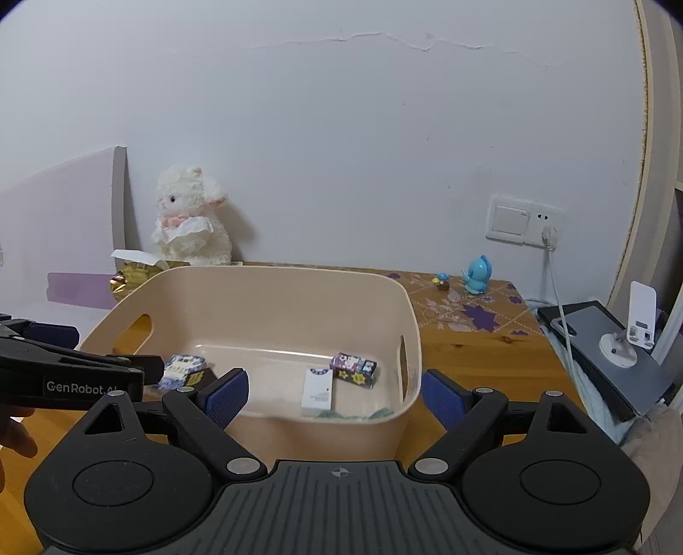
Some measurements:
farther object (pixel 434,119 | pixel 197,354) = pixel 434,119
pixel 113,399 depth value = 7.3cm
Distance (pixel 269,434, pixel 434,119) = 54.3cm
estimated depth of pixel 316,309 = 36.6cm
